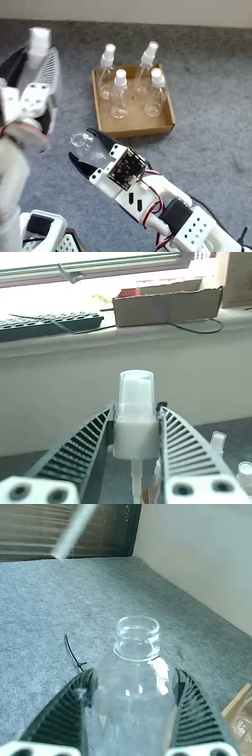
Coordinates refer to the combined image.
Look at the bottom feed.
Q1. Which is more close to camera, the spot at pixel (71, 652) or the spot at pixel (16, 577)? Tell me briefly.
A1. The spot at pixel (71, 652).

Q2. Which is more close to camera, the spot at pixel (126, 605) or the spot at pixel (164, 528)? Tell me briefly.
A2. The spot at pixel (126, 605).

Q3. What depth would a depth sensor at the camera report for the spot at pixel (211, 568)? Tell me briefly.
A3. Close to 52.5 centimetres.

Q4. Where along the depth axis is the spot at pixel (227, 612), counting from the camera? Tell me briefly.
A4. Maybe 51.3 centimetres.

Q5. If you measured straight from the spot at pixel (16, 577) to the spot at pixel (211, 568) with a ruler, what would you get? Tell me briefly.
A5. It comes to 42.3 centimetres.

Q6. Depth of the spot at pixel (230, 582) from the viewer? Tell me briefly.
A6. Roughly 49.3 centimetres from the viewpoint.

